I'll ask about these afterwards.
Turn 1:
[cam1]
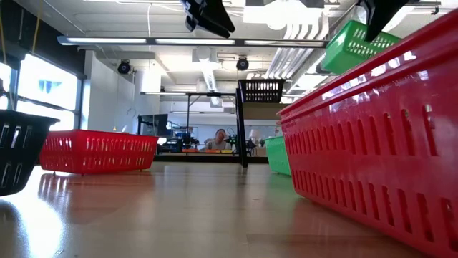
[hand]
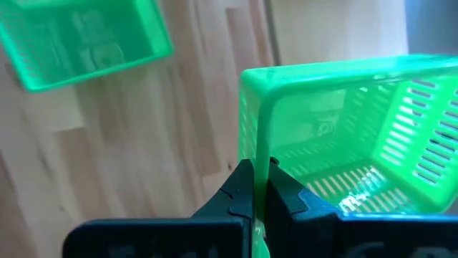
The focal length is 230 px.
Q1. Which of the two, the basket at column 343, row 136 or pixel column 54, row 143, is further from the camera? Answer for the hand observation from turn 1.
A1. Pixel column 54, row 143

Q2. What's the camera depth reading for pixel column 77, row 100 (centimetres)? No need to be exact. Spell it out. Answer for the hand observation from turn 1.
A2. Twenty-nine centimetres

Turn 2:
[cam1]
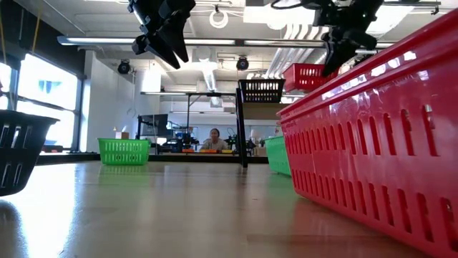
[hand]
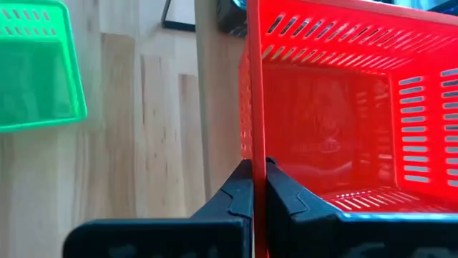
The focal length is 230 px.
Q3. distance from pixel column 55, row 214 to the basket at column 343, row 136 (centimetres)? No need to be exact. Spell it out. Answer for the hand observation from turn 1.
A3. Thirty-five centimetres

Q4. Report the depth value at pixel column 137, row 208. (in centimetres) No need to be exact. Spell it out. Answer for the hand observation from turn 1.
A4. Thirty-four centimetres

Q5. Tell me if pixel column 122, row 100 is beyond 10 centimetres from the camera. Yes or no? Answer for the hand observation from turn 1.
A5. Yes

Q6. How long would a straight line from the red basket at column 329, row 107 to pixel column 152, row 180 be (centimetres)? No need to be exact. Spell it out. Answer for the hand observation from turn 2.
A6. Twenty-three centimetres

